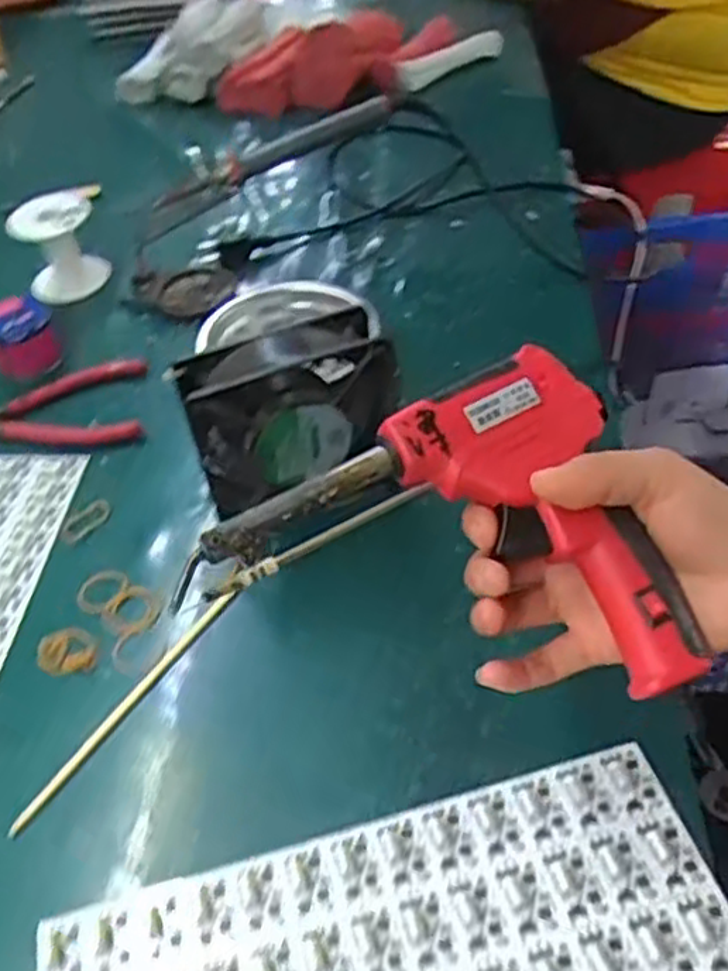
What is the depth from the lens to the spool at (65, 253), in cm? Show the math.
Edge pixels: (49, 192), (67, 305)
Physical size parallel to the image plane ≈ 9.8 cm
Apparent size = √((67 - 49)² + (305 - 192)²) = 114 px
Focal length ≈ 870 px
Depth = focal length · physical size / apparent size = 870 · 9.8 / 114 = 74.8 cm
